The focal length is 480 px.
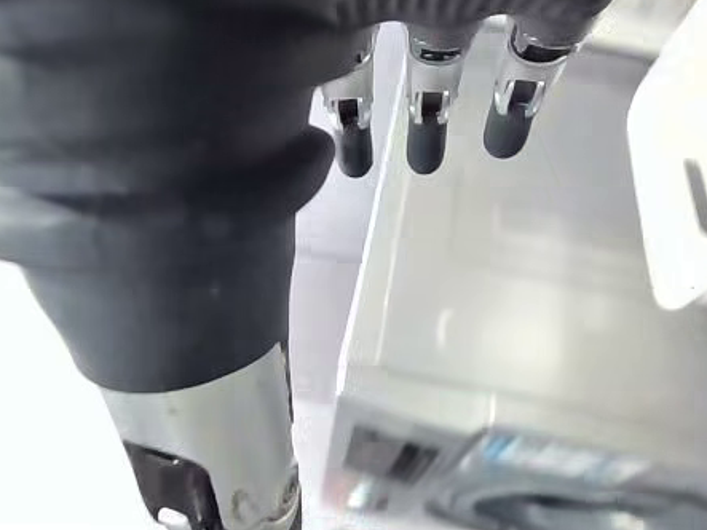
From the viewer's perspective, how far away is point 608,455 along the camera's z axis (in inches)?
15.49

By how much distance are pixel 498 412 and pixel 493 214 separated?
8.50 inches

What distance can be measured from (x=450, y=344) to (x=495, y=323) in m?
0.05

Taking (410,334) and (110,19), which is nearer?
(110,19)

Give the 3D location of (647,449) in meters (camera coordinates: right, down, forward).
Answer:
(0.244, 0.153, 0.386)

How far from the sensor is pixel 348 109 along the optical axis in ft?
0.48

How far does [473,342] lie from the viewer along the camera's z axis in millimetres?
435

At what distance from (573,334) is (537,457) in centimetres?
11.6

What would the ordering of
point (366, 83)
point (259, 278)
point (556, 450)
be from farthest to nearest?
point (556, 450)
point (366, 83)
point (259, 278)

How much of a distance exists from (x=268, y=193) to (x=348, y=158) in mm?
114

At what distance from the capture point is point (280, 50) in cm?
5.0

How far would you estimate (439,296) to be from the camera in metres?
0.46

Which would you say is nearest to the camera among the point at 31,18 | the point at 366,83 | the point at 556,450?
the point at 31,18

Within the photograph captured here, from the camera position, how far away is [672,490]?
0.44 metres

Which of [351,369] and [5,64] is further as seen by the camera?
[351,369]

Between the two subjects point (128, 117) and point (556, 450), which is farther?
point (556, 450)

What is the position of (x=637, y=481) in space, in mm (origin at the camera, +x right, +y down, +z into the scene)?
(265, 201, 433)

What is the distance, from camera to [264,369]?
0.07 meters

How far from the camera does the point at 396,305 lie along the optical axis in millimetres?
456

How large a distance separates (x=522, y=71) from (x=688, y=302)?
28.7cm

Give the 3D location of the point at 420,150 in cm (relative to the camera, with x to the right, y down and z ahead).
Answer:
(2.6, -4.4, 18.8)

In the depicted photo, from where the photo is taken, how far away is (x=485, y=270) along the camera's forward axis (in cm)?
47.7

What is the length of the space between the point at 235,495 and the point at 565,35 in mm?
105
